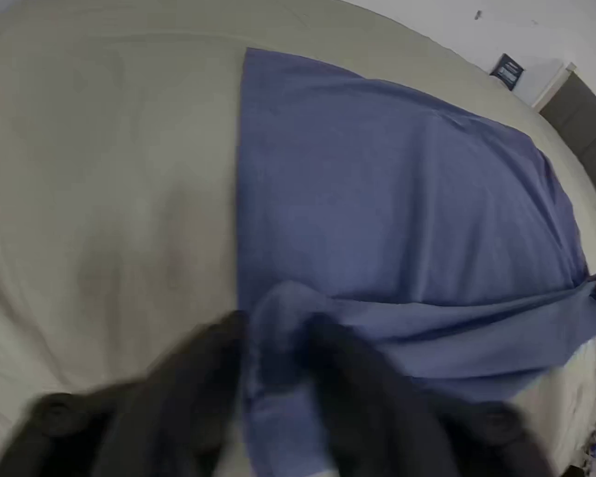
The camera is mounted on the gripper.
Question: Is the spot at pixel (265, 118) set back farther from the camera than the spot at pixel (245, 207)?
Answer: yes

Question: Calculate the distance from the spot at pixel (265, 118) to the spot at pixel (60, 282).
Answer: ~18.7cm

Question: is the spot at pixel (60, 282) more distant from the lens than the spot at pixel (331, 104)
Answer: no

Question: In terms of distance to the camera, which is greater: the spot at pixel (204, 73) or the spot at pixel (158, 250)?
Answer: the spot at pixel (204, 73)

